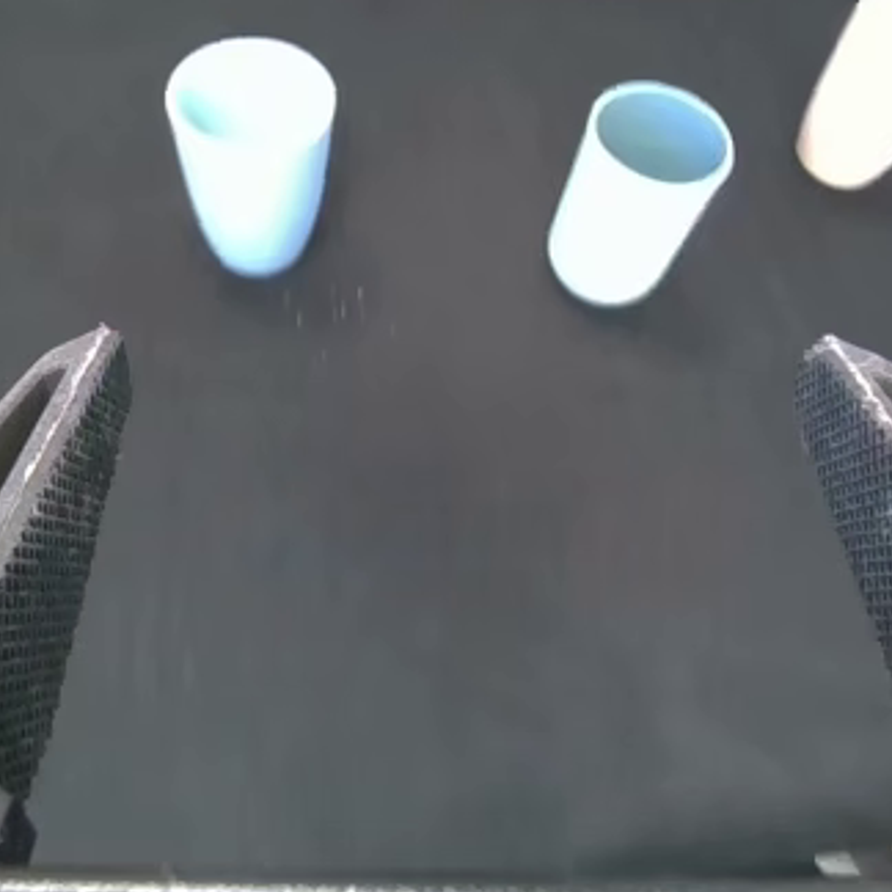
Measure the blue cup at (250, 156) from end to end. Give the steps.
Real span ≈ 11.6 cm
Opposite edges: (250, 39), (250, 273)
Span in the image = 273 − 39 = 234 px
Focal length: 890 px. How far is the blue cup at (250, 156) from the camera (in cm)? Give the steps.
Depth = focal length × real span / span in the image = 890 × 11.6 / 234 = 44.1 cm
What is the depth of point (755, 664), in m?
0.39
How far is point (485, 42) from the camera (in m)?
0.59
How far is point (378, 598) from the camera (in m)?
0.40
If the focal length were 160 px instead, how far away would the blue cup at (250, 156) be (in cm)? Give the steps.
Depth = focal length × real span / span in the image = 160 × 11.6 / 234 = 7.9 cm
